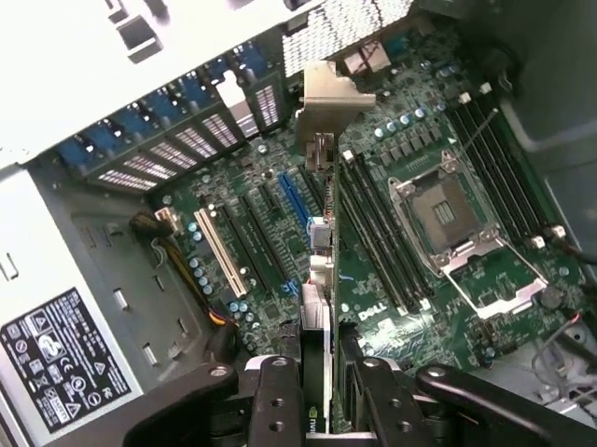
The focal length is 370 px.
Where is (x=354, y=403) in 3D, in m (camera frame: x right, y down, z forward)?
(0.016, 0.051, 0.105)

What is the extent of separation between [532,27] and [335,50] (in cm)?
14.2

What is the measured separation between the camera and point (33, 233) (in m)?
0.195

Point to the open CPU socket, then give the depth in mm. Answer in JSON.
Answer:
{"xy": [457, 223], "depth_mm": 332}

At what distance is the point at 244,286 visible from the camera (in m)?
0.327

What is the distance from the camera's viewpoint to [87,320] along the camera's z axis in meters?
0.195

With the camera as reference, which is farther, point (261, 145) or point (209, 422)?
point (261, 145)

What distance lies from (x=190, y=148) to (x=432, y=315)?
25.3cm

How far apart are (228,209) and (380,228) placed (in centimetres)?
13.8

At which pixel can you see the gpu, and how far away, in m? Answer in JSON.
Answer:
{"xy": [323, 280], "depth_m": 0.150}

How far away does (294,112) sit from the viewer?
338mm

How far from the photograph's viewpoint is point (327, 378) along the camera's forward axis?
131mm

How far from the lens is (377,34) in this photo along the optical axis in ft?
0.994

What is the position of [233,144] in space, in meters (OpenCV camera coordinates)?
(-0.057, -0.074, 0.326)

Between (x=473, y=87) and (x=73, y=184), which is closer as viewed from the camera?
(x=73, y=184)

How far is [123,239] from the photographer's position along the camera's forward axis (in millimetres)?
261

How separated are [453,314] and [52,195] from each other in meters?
0.323

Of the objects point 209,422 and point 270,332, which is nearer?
point 209,422

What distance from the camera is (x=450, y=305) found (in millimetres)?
333

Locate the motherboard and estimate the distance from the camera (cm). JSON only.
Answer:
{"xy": [439, 307], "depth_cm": 33.3}
